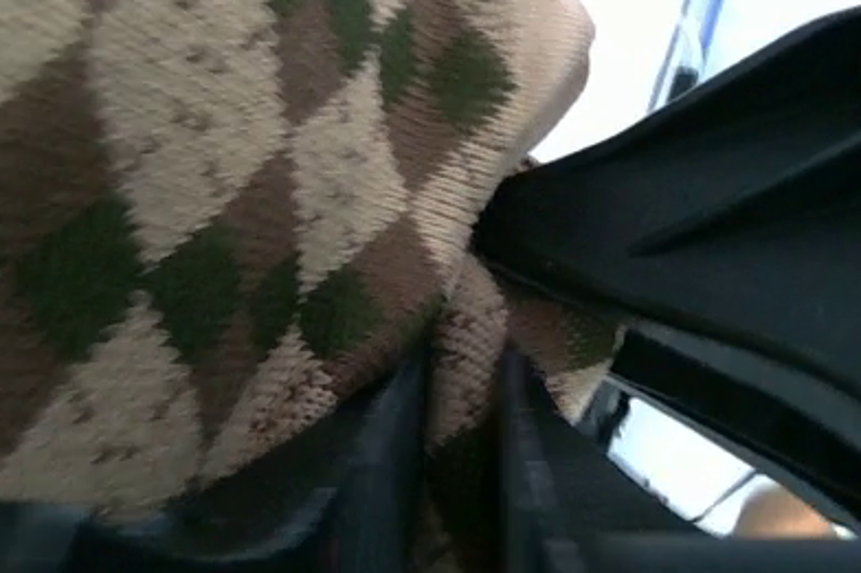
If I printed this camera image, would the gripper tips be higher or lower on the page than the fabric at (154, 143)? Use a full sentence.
The gripper tips are lower in the camera image.
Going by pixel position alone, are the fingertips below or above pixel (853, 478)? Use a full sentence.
The fingertips appear above pixel (853, 478) in the picture.
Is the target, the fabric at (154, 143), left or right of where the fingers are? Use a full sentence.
From the hand's current position, the fabric at (154, 143) is to the left.
